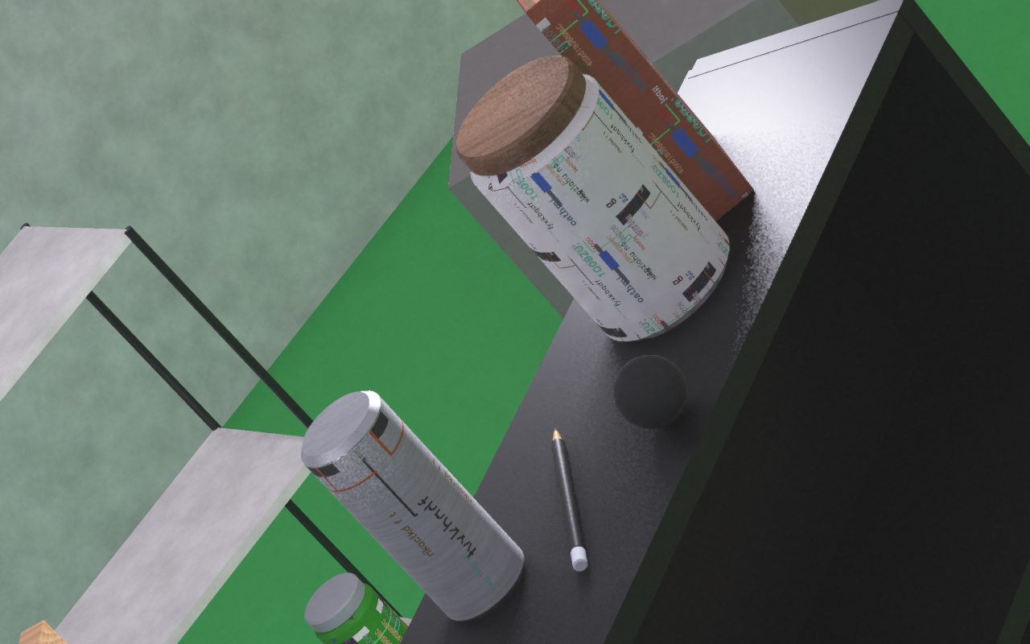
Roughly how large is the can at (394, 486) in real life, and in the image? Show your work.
Physical span ≈ 14.1 cm
Opposite edges: (323, 410), (503, 602)
Span in the image = √((503 − 323)² + (602 − 410)²) = 263 px
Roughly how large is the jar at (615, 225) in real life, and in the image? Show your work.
Physical span ≈ 16.7 cm
Opposite edges: (495, 85), (691, 314)
Span in the image = √((691 − 495)² + (314 − 85)²) = 301 px
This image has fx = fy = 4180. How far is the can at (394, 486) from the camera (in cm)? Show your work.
Distance from the camera = focal length × physical span / span in the image = 4180 × 14.1 / 263 = 224.1 cm
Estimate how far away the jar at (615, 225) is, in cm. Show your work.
Distance from the camera = focal length × physical span / span in the image = 4180 × 16.7 / 301 = 231.9 cm
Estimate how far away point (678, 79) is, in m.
4.44
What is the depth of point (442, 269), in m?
5.79
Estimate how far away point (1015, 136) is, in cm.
247.9
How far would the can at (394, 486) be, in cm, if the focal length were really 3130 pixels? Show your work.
Distance from the camera = focal length × physical span / span in the image = 3130 × 14.1 / 263 = 167.8 cm
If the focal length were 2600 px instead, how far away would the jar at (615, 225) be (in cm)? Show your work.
Distance from the camera = focal length × physical span / span in the image = 2600 × 16.7 / 301 = 144.3 cm
